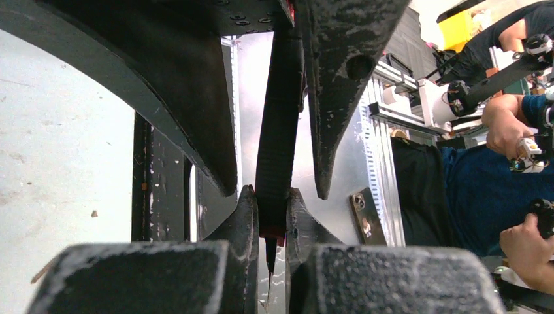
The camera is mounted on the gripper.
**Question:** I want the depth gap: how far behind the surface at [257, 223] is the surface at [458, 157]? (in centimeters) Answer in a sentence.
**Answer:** The gap is 80.3 centimetres.

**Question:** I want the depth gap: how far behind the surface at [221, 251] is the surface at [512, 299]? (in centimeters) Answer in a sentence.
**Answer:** The gap is 66.3 centimetres.

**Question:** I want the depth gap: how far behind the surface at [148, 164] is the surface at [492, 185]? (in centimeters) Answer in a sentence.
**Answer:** The gap is 43.4 centimetres.

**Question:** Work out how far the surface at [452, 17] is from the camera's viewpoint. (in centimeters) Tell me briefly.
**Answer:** 358.4 centimetres.

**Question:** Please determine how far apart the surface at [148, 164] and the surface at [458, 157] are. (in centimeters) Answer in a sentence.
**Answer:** My estimate is 92.4 centimetres.

